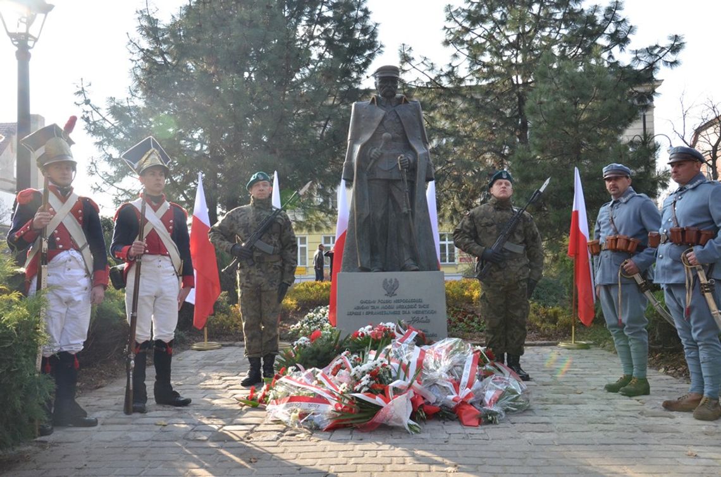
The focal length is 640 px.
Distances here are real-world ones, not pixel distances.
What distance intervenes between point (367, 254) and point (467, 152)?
11.4m

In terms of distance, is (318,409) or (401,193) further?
(401,193)

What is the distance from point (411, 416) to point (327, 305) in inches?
376

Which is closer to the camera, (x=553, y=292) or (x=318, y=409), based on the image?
(x=318, y=409)

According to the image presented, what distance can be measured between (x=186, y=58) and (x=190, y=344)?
7325 millimetres

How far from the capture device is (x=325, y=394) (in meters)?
4.79

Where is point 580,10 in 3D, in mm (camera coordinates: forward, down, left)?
(17016, -6082, -5855)

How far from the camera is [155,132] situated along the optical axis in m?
13.8

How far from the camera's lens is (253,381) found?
6469 mm

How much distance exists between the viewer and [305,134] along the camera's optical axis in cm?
1470

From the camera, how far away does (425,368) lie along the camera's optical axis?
5039 millimetres

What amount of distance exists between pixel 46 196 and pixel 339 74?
39.6 ft

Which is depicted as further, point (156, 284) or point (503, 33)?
point (503, 33)

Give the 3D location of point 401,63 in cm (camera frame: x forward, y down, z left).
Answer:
(1809, -496, -117)

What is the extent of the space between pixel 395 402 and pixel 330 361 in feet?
3.93

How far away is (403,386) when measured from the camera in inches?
184

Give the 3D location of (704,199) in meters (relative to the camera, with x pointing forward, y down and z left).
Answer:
(4.84, -0.30, -2.61)

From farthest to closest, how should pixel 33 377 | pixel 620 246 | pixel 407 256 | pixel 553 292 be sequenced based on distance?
pixel 553 292
pixel 407 256
pixel 620 246
pixel 33 377

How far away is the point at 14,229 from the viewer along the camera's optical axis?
4.87 metres

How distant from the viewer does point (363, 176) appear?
22.6 feet

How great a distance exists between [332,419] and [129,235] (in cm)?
242

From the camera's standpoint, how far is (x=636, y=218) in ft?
18.7

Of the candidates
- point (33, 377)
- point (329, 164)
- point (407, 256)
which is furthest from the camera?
point (329, 164)
